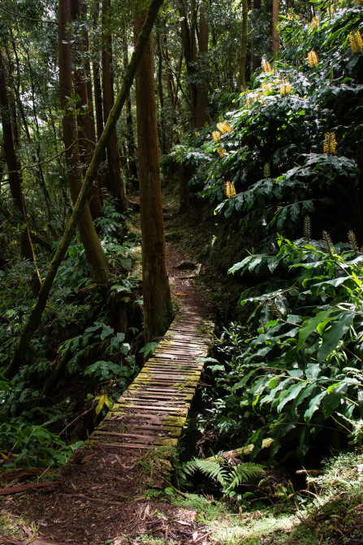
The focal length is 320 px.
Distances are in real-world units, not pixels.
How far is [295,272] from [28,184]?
45.4ft

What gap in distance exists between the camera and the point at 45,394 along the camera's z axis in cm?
672

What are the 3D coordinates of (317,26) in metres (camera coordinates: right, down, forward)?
(2.25, -4.07, 5.34)

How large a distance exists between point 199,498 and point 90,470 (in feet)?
2.93

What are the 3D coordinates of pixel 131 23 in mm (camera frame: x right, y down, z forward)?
(-801, -4029, 5211)

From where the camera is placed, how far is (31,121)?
1459 centimetres

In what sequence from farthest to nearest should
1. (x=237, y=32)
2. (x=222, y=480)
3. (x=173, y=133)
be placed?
(x=173, y=133) → (x=237, y=32) → (x=222, y=480)

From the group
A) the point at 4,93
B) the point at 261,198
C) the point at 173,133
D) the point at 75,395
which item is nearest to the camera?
the point at 261,198

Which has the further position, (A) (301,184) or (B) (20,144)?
(B) (20,144)

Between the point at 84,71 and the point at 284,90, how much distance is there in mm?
5077

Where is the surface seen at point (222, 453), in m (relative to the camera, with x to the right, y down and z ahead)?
(0.42, 1.86, 3.31)

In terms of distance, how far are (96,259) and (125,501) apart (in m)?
5.47

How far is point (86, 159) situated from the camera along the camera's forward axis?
7766 mm

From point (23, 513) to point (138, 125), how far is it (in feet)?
16.3

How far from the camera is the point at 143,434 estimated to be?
3.10 meters

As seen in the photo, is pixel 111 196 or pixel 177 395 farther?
pixel 111 196

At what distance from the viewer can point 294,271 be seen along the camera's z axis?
13.7 feet

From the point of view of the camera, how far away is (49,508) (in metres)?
2.04

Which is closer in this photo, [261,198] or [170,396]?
[170,396]

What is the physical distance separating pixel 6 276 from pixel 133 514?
7.52 metres

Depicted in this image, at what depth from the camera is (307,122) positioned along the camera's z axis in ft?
15.2

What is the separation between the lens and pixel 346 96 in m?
4.56

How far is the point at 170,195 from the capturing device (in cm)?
1456
